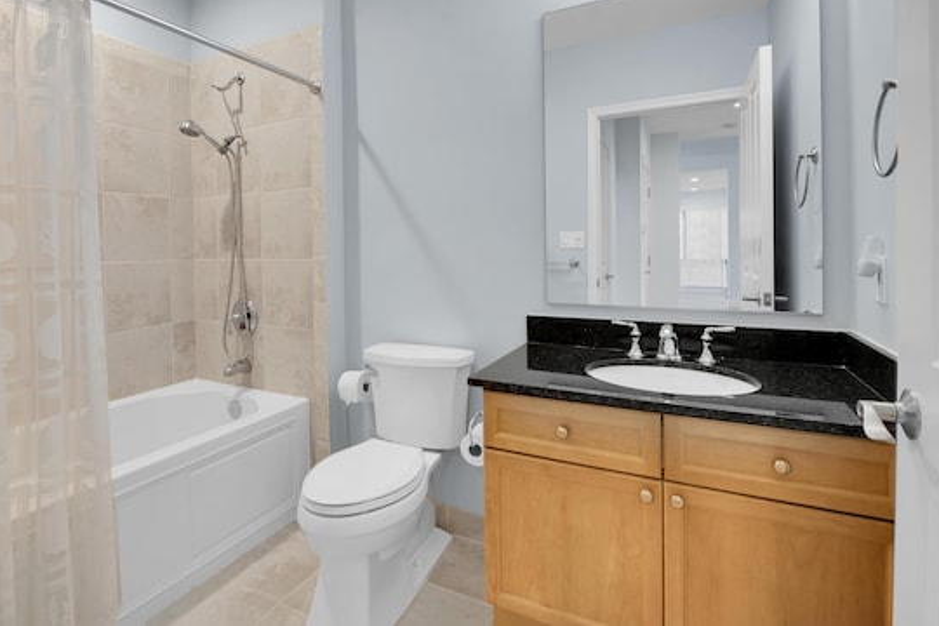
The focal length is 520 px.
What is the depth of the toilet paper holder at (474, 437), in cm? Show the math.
Edge pixels: (476, 412), (476, 458)
Real span ≈ 16.3 cm
Span in the image = 458 - 412 = 46 px
Depth = focal length * real span / span in the image = 520 * 16.3 / 46 = 184.3 cm
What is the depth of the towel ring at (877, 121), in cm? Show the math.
Edge pixels: (885, 79), (884, 178)
Real span ≈ 21.0 cm
Span in the image = sqrt((885 - 884)^2 + (178 - 79)^2) = 99 px
Depth = focal length * real span / span in the image = 520 * 21.0 / 99 = 110.3 cm
